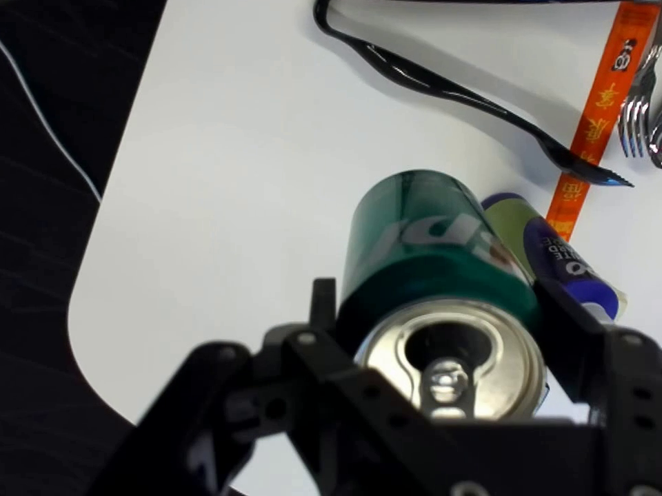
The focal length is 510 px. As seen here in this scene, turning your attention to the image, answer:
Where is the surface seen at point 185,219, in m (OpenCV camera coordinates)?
(-0.121, -0.024, 0.424)

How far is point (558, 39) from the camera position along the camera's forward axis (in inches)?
14.72

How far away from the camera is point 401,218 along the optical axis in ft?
0.576

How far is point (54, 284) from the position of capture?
3.913 ft

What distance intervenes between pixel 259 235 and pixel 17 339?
1113mm

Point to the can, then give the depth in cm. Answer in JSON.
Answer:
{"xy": [422, 238], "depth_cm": 15.7}

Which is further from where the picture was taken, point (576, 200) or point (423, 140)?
point (576, 200)

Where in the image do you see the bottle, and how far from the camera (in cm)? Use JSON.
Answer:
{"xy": [555, 256], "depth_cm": 34.0}

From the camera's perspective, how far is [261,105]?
38.3 centimetres

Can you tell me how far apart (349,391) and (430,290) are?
0.053m

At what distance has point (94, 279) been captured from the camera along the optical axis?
17.36 inches

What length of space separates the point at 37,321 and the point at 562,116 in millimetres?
1257

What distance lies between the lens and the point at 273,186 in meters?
0.417

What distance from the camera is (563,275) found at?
31.9 cm

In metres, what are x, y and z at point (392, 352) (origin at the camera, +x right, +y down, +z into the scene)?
(0.017, 0.029, 0.140)

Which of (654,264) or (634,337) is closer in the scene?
(634,337)

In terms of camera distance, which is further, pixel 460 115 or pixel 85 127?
pixel 85 127

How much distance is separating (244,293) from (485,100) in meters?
0.263

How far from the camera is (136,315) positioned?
46.7cm
